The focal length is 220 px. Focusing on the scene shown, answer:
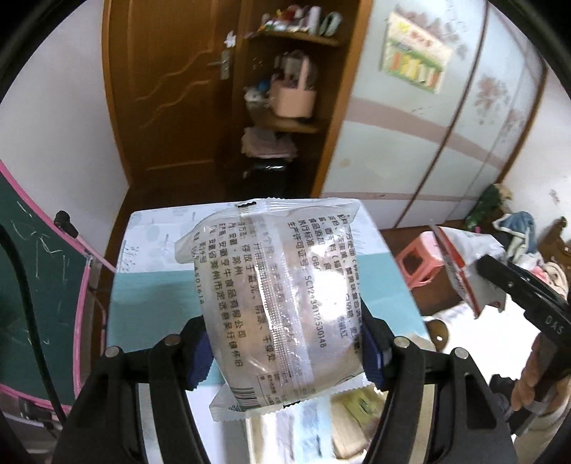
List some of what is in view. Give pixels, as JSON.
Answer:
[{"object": "clear printed snack packet", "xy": [276, 296]}]

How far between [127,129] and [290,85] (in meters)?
1.111

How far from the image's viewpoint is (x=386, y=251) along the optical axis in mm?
525

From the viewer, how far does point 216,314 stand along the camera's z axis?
0.264 feet

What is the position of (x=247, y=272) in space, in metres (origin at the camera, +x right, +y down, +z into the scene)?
(-0.014, 0.012, 0.084)

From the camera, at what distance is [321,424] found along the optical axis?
9.30 inches

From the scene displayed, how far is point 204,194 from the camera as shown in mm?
1510

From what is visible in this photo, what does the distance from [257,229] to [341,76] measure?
0.846 m

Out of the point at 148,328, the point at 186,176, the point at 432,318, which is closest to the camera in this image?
the point at 148,328

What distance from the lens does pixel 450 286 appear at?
1301mm

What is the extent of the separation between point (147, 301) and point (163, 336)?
81mm

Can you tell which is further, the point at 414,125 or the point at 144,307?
the point at 414,125

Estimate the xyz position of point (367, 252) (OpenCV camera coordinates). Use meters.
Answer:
(0.204, 0.025, 0.512)

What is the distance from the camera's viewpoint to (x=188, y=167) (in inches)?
57.07

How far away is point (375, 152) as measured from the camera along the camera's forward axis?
3.178ft

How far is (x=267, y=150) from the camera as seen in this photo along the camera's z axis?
1.127 meters

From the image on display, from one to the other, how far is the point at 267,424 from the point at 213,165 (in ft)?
5.265

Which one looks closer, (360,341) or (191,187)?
(360,341)
